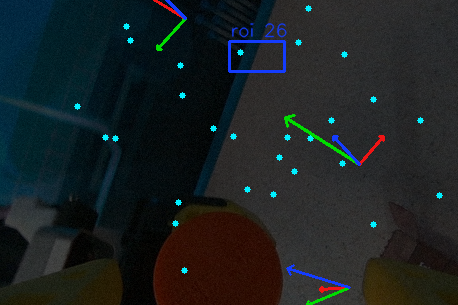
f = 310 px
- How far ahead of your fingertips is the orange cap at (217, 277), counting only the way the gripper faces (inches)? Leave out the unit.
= 0.7
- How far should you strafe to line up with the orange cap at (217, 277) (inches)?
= left 0.3
